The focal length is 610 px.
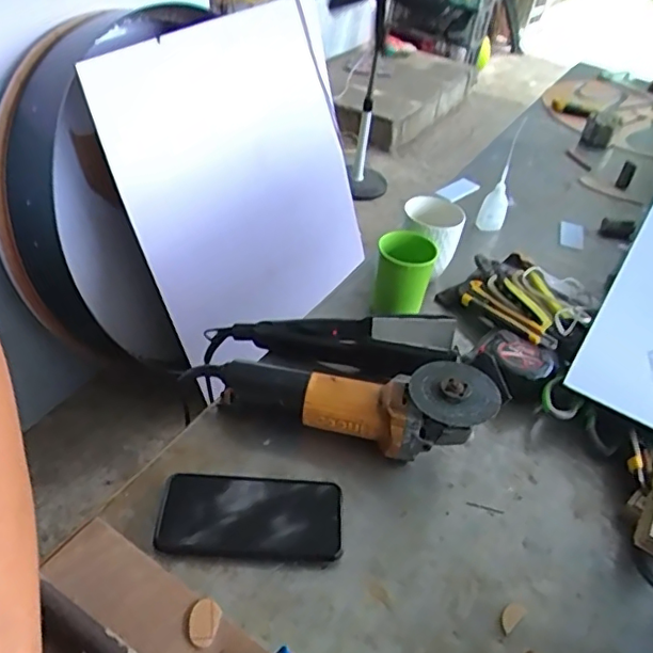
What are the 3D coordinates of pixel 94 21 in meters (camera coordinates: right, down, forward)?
(-0.482, -0.632, 1.266)

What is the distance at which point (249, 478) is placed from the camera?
0.58 m

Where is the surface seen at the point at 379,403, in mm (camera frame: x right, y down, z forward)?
(53, 77, 610)

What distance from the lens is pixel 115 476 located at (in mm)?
1389

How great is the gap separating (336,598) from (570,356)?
419mm

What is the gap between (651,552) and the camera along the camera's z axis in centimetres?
57.3

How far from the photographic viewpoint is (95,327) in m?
1.27

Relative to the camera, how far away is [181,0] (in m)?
1.40

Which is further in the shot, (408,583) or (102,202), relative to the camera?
(102,202)

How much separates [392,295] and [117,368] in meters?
0.79

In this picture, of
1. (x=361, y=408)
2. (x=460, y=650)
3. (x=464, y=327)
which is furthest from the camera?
(x=464, y=327)

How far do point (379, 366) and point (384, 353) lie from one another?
0.02m

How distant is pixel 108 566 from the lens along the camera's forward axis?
0.50 meters

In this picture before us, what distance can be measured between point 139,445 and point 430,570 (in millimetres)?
1114

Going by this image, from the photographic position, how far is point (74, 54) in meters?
1.23

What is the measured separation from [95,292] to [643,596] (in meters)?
1.19

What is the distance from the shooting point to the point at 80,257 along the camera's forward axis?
4.435 feet

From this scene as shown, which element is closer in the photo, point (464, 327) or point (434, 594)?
point (434, 594)

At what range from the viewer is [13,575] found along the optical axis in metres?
0.31

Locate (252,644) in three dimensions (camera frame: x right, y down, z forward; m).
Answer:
(-0.057, 0.247, 0.473)

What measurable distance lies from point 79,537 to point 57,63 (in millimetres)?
1031

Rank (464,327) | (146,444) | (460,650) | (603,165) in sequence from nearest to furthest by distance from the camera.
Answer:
1. (460,650)
2. (464,327)
3. (603,165)
4. (146,444)

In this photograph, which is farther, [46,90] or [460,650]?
[46,90]
